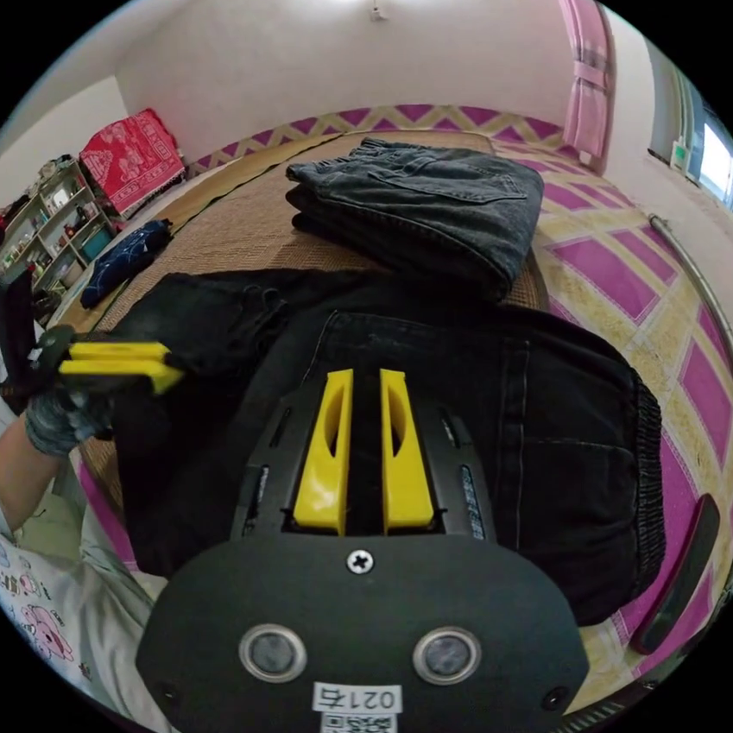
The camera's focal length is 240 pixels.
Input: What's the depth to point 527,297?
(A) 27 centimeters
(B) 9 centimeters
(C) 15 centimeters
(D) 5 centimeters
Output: (A)
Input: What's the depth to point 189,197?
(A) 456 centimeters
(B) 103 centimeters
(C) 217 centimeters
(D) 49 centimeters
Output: (B)
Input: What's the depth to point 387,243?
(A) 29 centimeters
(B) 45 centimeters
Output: (A)
